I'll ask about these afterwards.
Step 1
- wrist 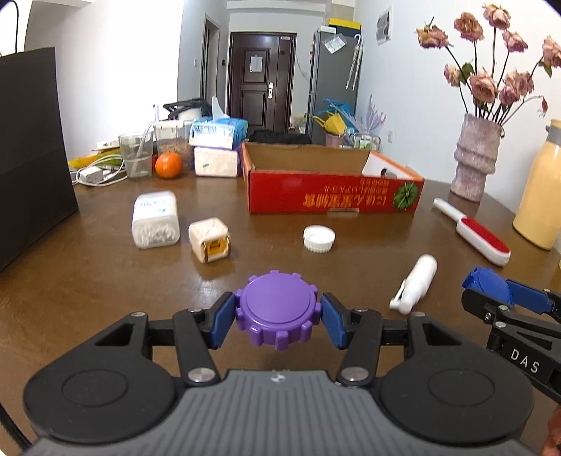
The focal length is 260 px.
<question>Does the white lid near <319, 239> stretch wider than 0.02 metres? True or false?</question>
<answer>True</answer>
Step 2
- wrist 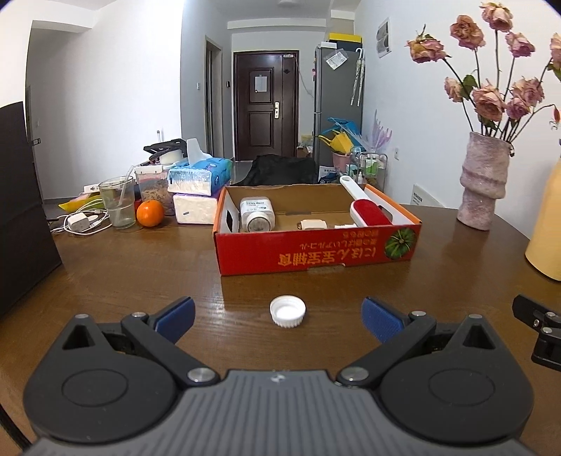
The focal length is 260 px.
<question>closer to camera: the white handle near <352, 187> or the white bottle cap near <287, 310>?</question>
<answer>The white bottle cap</answer>
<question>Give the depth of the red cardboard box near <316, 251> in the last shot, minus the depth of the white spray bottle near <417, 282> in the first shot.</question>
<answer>0.126 metres</answer>
